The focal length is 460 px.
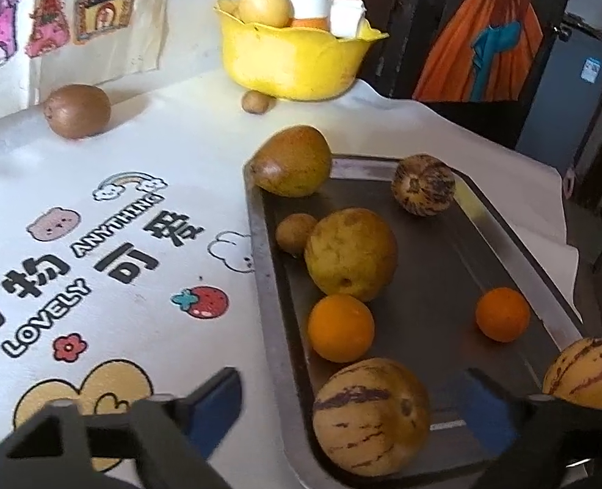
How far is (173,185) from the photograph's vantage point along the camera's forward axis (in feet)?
1.111

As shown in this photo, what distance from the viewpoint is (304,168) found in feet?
1.044

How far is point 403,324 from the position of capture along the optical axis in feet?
0.840

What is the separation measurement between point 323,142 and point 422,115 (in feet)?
0.985

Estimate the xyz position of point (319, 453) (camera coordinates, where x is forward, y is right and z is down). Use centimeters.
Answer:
(17.1, 0.6, 8.5)

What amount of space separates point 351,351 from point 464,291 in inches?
4.56

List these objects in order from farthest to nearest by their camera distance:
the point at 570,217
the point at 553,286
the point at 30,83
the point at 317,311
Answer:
the point at 570,217, the point at 30,83, the point at 553,286, the point at 317,311

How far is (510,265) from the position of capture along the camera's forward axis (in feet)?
1.025

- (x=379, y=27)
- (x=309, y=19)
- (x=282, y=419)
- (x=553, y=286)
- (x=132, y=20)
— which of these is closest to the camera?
(x=282, y=419)

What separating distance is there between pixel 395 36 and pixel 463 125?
17.63 inches

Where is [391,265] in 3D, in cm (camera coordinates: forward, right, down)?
(24.5, 5.0, 1.1)

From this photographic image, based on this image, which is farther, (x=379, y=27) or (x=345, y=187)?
(x=379, y=27)

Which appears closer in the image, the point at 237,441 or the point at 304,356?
the point at 237,441

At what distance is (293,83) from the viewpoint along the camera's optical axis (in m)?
0.494

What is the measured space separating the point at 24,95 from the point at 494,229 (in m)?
0.417

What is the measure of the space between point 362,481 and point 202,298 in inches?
5.23

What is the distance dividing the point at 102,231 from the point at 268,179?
0.393ft

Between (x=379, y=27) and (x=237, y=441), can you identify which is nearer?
(x=237, y=441)

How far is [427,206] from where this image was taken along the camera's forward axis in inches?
13.17

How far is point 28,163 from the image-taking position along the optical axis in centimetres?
32.8

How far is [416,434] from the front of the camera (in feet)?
0.530

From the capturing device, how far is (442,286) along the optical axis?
0.289 metres

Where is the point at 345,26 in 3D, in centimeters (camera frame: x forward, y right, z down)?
(52.4, 5.1, -27.6)
